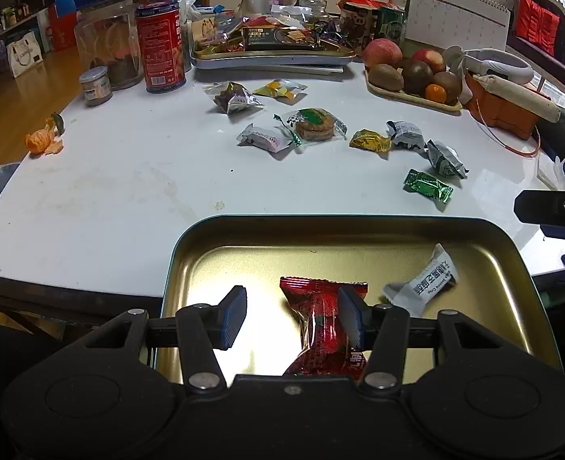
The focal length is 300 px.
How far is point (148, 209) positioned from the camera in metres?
0.282

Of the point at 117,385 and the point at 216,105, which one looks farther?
the point at 216,105

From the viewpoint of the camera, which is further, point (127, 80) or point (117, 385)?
point (127, 80)

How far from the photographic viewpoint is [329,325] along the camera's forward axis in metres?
0.164

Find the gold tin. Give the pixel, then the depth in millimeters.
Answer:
(491, 241), 246 millimeters

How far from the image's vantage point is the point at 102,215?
274 millimetres

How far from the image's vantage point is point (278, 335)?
20.7cm

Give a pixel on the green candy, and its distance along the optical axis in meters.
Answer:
(427, 186), 0.300 meters

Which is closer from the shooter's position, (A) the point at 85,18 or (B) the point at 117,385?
(B) the point at 117,385

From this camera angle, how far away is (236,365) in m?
0.192

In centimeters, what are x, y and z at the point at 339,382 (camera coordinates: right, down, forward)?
(1.3, 3.5, 6.2)

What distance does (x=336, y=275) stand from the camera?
0.781ft

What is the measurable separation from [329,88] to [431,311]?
15.45 inches

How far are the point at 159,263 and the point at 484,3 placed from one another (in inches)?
30.50

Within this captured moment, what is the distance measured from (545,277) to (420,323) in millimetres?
312

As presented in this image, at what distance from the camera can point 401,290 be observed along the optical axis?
215 mm

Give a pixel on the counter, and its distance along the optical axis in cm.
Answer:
[110,186], 30.1 cm

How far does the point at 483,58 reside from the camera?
430 mm

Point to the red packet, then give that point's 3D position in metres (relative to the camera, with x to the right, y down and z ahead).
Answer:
(323, 321), at (0.023, 0.053, 0.166)

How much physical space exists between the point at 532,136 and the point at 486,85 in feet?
0.609

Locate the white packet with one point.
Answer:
[427,281]

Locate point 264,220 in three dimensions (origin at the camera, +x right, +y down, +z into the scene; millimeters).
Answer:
(-14, -7, 233)
